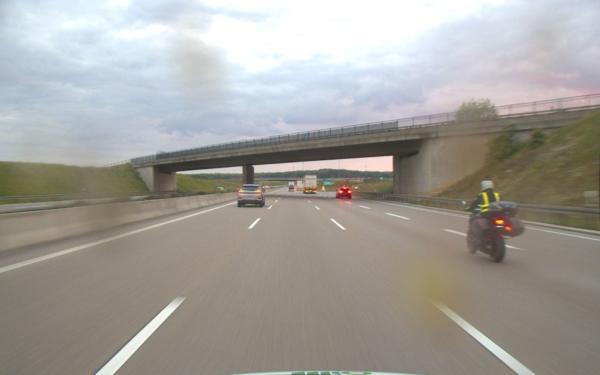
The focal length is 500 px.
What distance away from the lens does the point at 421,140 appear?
55.5 meters

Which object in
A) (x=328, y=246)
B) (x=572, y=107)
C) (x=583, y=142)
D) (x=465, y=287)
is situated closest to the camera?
(x=465, y=287)

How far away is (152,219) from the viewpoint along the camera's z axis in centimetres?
2185

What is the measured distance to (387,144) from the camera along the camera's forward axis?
6049 cm

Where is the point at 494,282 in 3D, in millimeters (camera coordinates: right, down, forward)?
(3018, 1488, 8041)

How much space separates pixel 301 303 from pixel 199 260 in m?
4.20

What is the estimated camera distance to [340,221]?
21.3m

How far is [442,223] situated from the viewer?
21.0m

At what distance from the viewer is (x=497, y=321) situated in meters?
5.68

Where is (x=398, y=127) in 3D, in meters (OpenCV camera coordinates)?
(10.20, -5.97, 55.17)

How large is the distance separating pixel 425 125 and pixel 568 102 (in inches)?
650

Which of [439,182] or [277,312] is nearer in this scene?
[277,312]

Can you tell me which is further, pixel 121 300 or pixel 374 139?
pixel 374 139

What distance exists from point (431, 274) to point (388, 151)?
54.1m

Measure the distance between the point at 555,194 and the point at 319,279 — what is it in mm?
24289

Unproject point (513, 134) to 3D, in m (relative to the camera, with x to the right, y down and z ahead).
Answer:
(18.67, -4.25, 45.21)

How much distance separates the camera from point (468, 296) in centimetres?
710

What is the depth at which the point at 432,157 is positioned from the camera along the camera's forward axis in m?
51.9

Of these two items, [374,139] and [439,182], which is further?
[374,139]

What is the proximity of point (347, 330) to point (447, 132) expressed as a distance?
4729 cm

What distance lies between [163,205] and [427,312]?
21233 mm

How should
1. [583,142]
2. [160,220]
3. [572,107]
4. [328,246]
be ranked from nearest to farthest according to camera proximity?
[328,246] < [160,220] < [583,142] < [572,107]

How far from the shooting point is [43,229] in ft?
43.0
